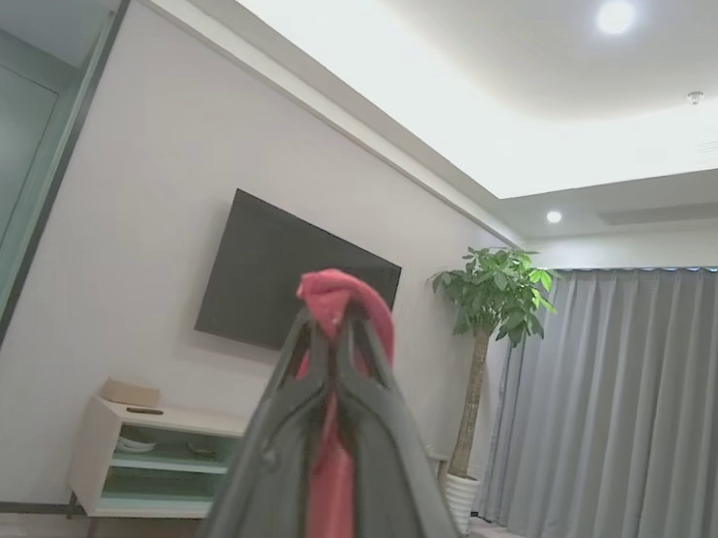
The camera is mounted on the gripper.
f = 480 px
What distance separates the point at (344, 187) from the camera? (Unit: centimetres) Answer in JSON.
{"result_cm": 285}
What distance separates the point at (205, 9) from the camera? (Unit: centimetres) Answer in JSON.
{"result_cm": 229}
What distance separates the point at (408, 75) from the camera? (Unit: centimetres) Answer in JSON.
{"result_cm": 279}
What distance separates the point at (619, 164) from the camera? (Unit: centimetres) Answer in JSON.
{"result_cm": 297}
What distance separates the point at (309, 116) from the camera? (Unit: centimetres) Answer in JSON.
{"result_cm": 269}
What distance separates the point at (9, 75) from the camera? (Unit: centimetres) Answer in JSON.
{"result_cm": 281}
